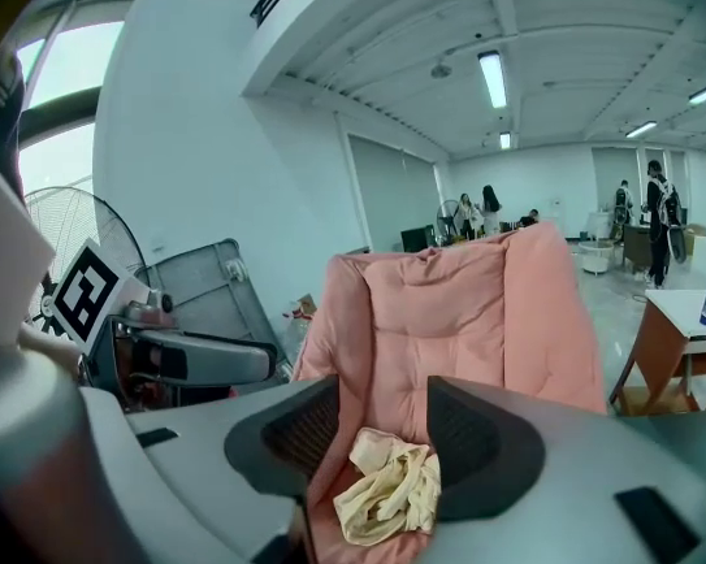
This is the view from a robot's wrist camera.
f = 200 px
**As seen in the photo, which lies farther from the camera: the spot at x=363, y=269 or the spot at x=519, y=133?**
spot at x=519, y=133

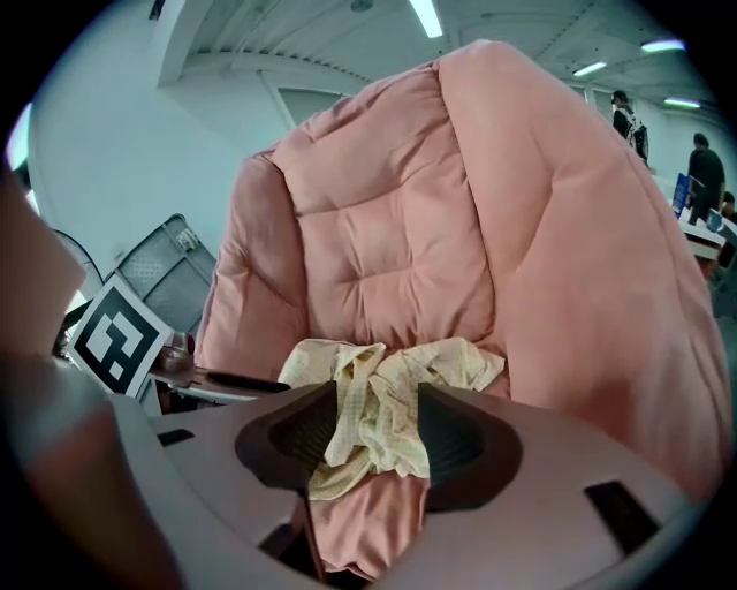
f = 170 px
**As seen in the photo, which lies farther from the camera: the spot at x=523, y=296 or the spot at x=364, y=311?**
spot at x=364, y=311

